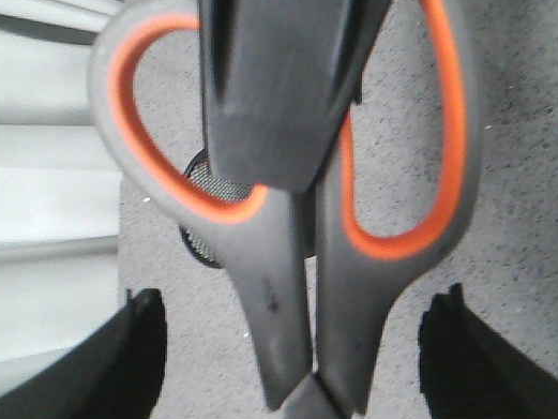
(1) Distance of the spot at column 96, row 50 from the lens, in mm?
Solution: I'd estimate 98 mm.
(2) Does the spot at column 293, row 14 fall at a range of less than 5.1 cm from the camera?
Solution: no
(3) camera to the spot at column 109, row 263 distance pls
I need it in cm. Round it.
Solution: 61 cm or so.
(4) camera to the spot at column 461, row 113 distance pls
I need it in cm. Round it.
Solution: Looks like 9 cm.
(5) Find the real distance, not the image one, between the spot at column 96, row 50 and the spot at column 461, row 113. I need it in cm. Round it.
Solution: That's roughly 7 cm.
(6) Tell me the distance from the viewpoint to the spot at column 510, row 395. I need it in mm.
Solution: The camera is 77 mm from the spot at column 510, row 395.
